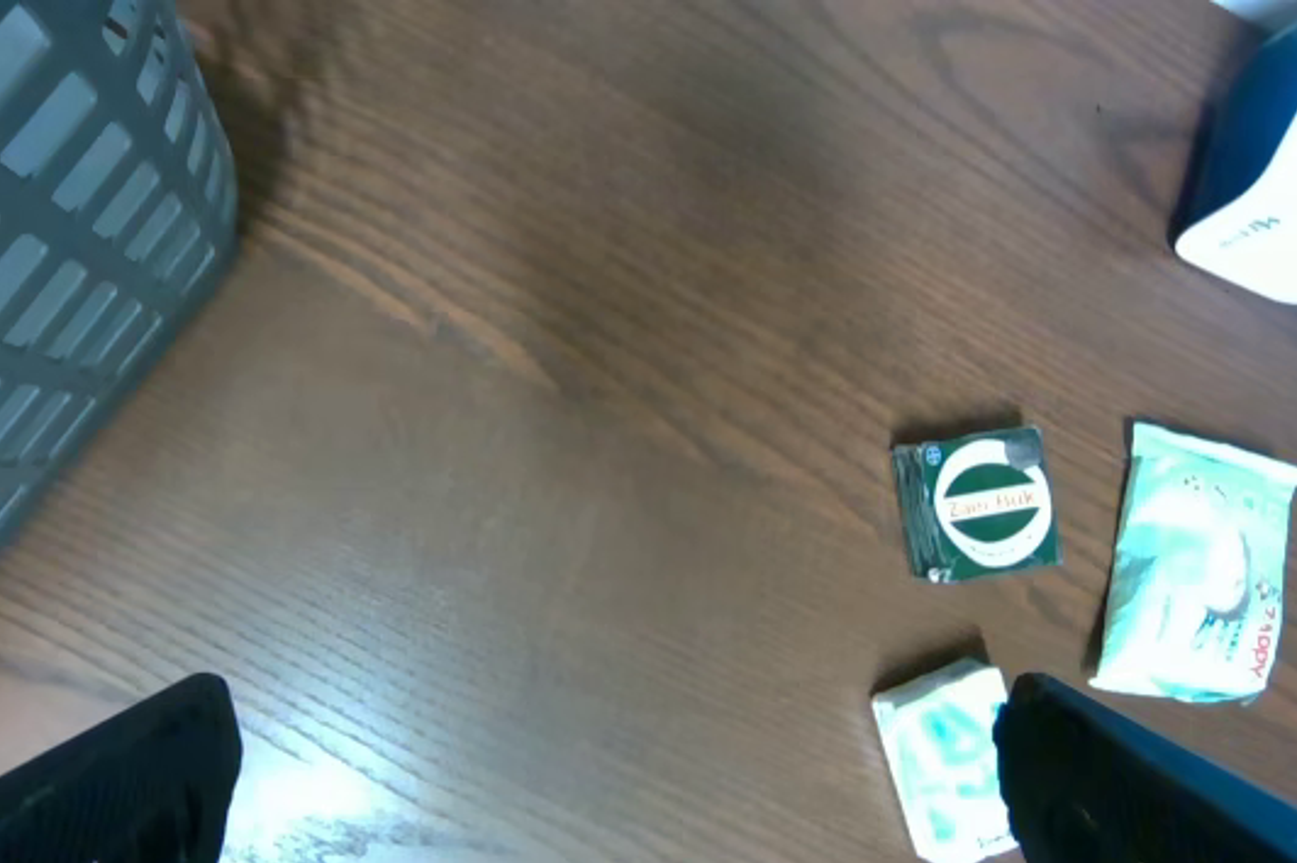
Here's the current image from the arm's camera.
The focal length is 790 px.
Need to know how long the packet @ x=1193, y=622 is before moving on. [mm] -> 126 millimeters
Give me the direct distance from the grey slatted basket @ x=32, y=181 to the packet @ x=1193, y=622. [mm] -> 452 millimeters
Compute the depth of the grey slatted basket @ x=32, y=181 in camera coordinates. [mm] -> 175 millimeters
